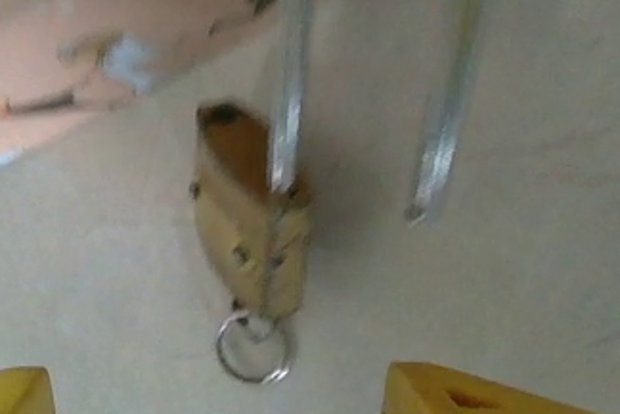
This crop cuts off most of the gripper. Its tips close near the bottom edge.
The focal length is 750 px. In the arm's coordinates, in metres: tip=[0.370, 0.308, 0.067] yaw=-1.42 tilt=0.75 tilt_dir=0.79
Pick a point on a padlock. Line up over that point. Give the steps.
Padlock: pixel (251, 217)
Where the gripper would land: (353, 343)
Gap right in the picture ~ -0.007 m
Gap up in the picture ~ 0.023 m
Picture right, in the arm's axes = (cos(yaw), sin(yaw)) = (cos(-1.42), sin(-1.42)) = (0.150, -0.989)
Picture up, in the arm's axes = (-sin(yaw), cos(yaw)) = (0.989, 0.150)
Move = gap right * picture right + gap up * picture up = -0.007 * (0.150, -0.989) + 0.023 * (0.989, 0.150) = (0.022, 0.010) m
Goal = tip + move = (0.370, 0.308) + (0.022, 0.010) = (0.392, 0.318) m
Length of the move = sqrt(0.022**2 + 0.010**2) = 0.024 m
Already lined up (within 0.02 m)? 0.024 >= 0.02, so no
